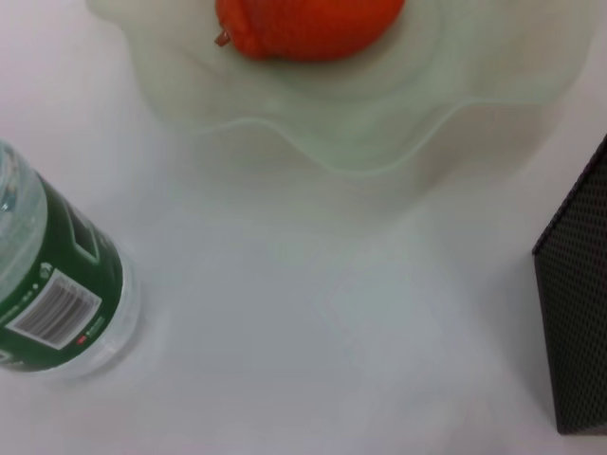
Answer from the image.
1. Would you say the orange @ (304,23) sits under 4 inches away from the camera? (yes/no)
No.
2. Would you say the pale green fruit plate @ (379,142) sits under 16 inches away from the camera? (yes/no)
Yes.
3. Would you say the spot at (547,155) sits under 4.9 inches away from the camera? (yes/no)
No.
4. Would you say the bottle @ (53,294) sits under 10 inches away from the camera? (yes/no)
Yes.
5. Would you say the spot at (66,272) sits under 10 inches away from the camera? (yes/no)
Yes.
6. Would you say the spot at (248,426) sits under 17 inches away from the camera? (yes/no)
Yes.
